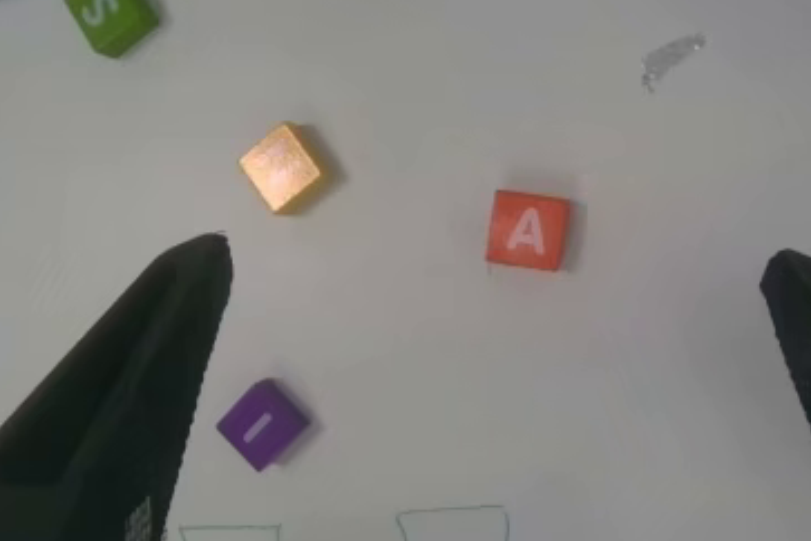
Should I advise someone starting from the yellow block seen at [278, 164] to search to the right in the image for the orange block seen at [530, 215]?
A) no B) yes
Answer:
B) yes
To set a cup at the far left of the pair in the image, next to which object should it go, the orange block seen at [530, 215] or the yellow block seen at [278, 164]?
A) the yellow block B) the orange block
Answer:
A) the yellow block
